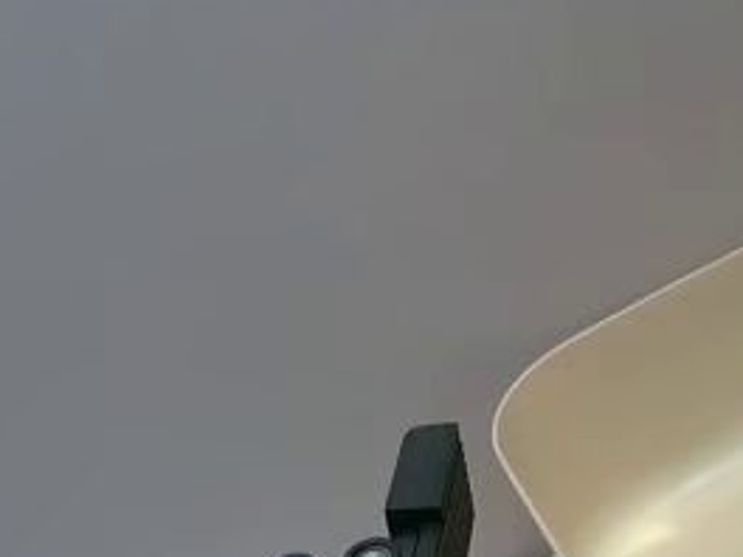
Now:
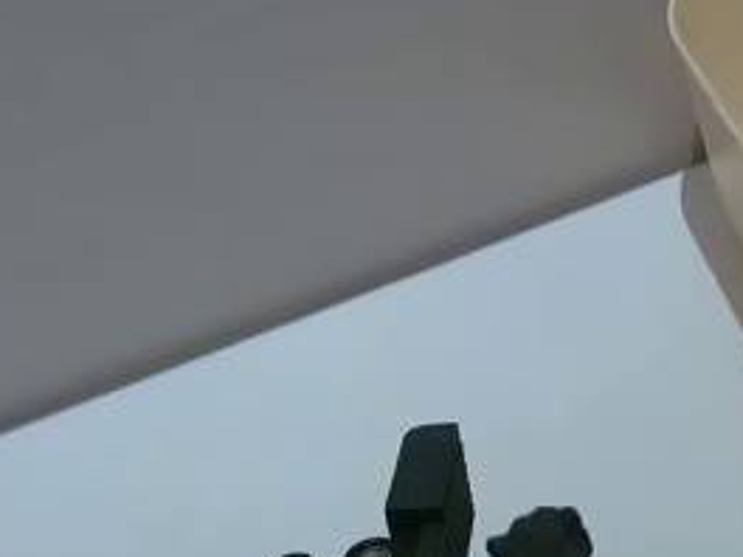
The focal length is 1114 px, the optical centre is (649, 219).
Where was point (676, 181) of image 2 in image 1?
out of view
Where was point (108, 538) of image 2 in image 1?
out of view
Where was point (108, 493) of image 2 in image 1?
out of view
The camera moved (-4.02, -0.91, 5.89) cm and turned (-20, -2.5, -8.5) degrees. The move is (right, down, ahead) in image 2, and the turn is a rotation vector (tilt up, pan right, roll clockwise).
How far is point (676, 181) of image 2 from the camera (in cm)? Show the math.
Match in image 1: out of view, so can't triangulate
Depth ≈ 36.7 cm
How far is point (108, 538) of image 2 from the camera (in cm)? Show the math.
Match in image 1: out of view, so can't triangulate
Depth ≈ 29.4 cm
